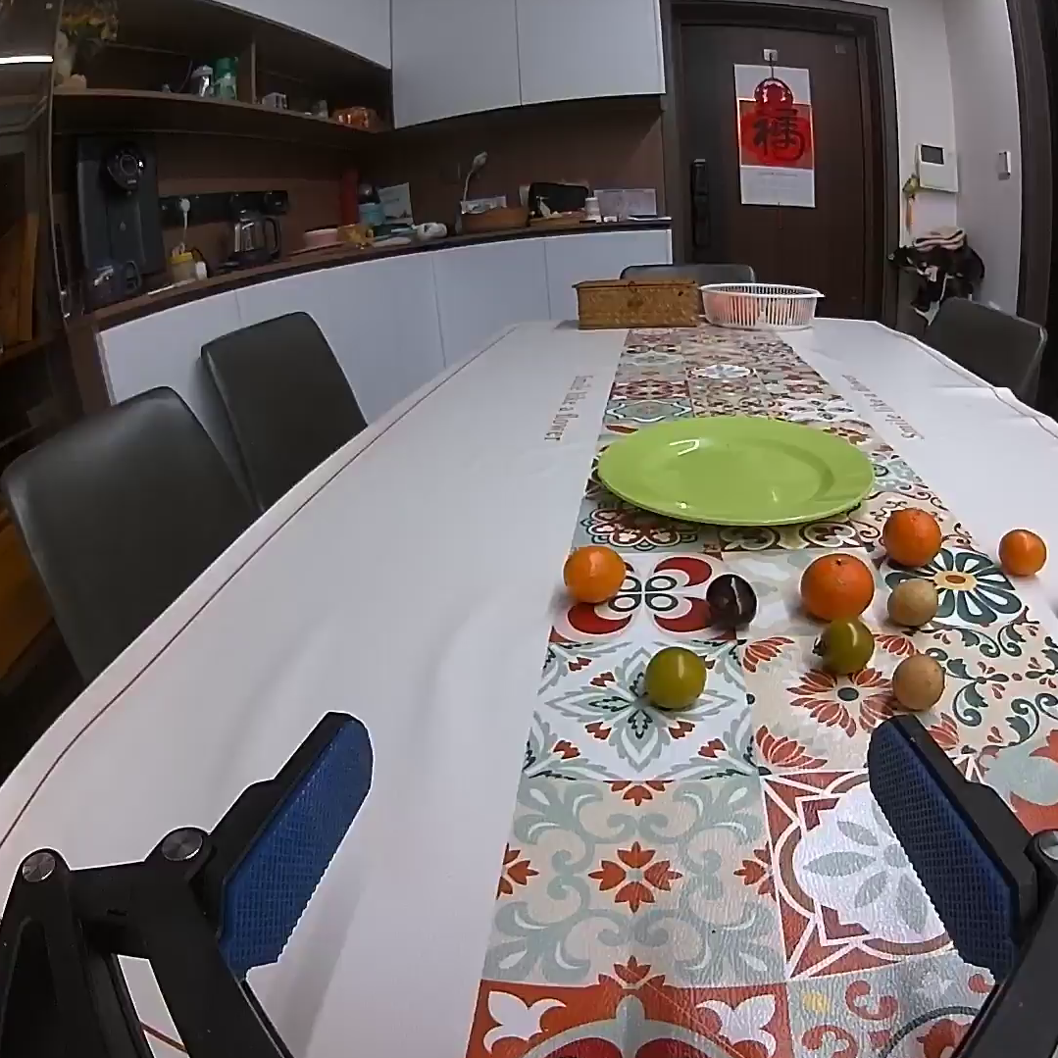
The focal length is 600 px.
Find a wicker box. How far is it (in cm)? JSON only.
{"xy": [607, 303], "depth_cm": 118.6}
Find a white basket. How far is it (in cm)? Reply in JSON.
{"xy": [754, 307], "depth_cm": 115.0}
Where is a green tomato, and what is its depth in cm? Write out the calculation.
Pixel: (673, 679)
Opposite edges: (674, 647), (674, 710)
Span in the image = 710 − 647 = 63 px
Actual span ≈ 2.8 cm
Distance from the camera = focal length × actual span / span in the image = 600 × 2.8 / 63 = 26.7 cm
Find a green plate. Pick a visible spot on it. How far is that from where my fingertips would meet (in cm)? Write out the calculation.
Where the fingertips would meet: pixel (618, 704), depth ≈ 13.1 cm
Green plate: pixel (727, 471), depth ≈ 49.4 cm
Forward = object depth − fingertip depth = 49.4 − 13.1 = 36.3 cm
Right of the fingertips ≈ 8.9 cm
Down from the fingertips ≈ -9.8 cm
Total distance = √(forward² + right² + down²) = √(36.3² + 8.9² + (-9.8)²) = 38.6 cm
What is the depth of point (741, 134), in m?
2.108
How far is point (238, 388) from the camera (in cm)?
93.9
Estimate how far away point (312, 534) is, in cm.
44.7
